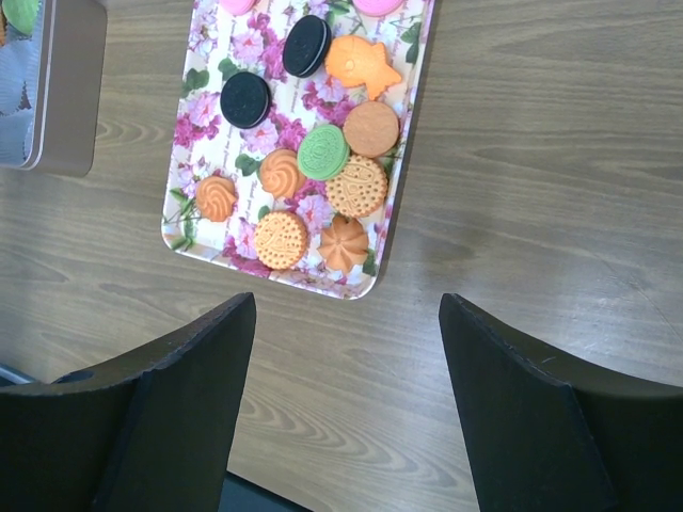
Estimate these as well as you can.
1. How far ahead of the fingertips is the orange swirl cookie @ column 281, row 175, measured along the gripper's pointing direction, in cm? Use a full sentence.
Counting only the direction the gripper points, the orange swirl cookie @ column 281, row 175 is ahead of the jaw tips by 18.2 centimetres.
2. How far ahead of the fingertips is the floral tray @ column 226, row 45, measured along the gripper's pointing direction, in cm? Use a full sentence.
Counting only the direction the gripper points, the floral tray @ column 226, row 45 is ahead of the jaw tips by 29.8 centimetres.
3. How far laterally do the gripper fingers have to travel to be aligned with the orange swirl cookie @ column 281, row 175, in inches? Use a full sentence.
The sideways correction needed to align the end effector with the orange swirl cookie @ column 281, row 175 is 2.0 inches to the left.
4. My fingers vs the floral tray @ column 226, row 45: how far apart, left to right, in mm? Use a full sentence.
Measured sideways from the fingers, the position of the floral tray @ column 226, row 45 is 105 millimetres to the left.
